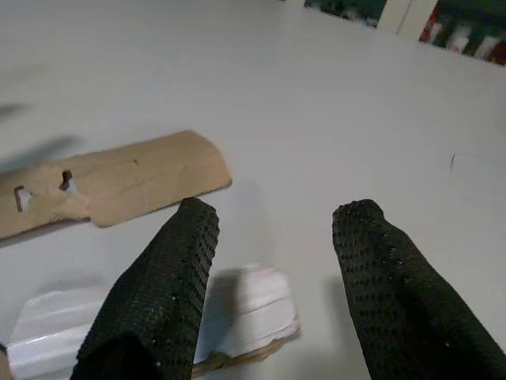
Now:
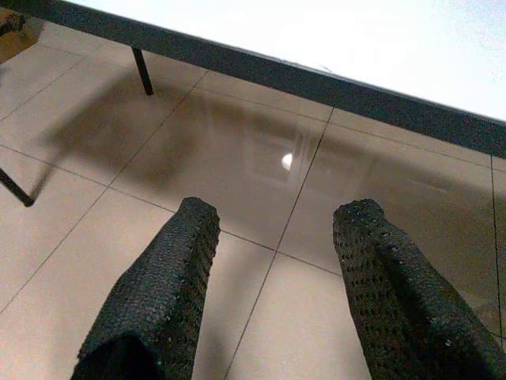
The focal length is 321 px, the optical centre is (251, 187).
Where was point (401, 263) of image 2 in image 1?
on the gripper
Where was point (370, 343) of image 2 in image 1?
on the gripper
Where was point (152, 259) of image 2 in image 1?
on the gripper
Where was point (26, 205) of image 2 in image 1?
out of view
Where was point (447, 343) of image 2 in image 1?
on the gripper
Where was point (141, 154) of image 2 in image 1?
hidden
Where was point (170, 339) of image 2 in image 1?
on the gripper
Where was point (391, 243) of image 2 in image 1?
on the gripper
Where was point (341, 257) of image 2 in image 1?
on the gripper
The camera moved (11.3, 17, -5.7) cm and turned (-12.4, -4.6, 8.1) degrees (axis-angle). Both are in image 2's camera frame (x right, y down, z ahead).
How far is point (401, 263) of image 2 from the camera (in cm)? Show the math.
Match in image 1: it moves with the camera, so can't triangulate
Estimated depth ≈ 6.8 cm
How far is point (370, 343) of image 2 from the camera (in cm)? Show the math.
Match in image 1: it moves with the camera, so can't triangulate
Estimated depth ≈ 7.8 cm
